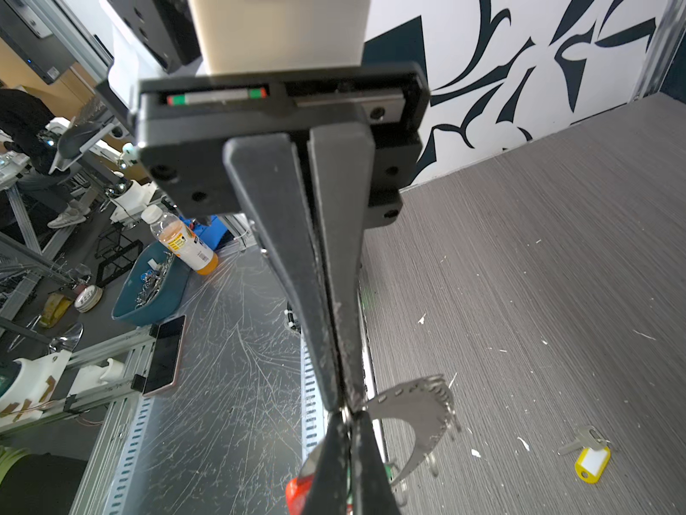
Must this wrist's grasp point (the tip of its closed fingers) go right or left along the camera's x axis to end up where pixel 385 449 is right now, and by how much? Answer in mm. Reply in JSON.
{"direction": "right", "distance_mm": 60}

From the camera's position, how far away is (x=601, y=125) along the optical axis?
603mm

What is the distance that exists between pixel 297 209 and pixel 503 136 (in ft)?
2.590

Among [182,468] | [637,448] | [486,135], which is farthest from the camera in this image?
[486,135]

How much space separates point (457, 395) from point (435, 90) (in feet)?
1.842

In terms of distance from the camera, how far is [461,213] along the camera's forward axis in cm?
59.9

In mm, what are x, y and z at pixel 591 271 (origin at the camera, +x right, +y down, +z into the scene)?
(393, 21, 446)

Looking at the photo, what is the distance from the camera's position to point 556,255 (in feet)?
1.570

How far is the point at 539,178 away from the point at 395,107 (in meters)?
0.614

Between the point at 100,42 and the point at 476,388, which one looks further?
the point at 100,42

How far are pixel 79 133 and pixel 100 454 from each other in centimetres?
59.1

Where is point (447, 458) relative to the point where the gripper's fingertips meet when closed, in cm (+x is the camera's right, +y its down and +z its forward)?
(13.8, 19.8, 28.3)

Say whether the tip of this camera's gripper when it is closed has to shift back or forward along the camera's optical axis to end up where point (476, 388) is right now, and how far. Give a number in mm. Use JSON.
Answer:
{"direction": "forward", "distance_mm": 317}

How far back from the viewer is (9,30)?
44.4cm

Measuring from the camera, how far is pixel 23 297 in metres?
2.452

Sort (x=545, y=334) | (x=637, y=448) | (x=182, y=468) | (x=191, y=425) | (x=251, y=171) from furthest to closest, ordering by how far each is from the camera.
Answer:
(x=191, y=425)
(x=182, y=468)
(x=545, y=334)
(x=637, y=448)
(x=251, y=171)

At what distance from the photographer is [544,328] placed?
1.389 ft

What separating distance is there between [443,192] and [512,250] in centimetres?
20.4

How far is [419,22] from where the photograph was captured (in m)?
0.529

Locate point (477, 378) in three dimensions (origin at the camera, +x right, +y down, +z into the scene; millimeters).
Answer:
(198, 166, 417)

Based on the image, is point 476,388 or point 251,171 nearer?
point 251,171

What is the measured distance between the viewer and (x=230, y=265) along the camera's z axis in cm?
76.3

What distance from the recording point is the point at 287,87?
98 mm

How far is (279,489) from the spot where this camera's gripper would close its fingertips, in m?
0.434

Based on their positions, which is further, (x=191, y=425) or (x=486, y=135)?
(x=486, y=135)

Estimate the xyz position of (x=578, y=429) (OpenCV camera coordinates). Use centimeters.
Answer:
(29.0, 19.8, 34.6)

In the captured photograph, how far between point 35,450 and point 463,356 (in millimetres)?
975
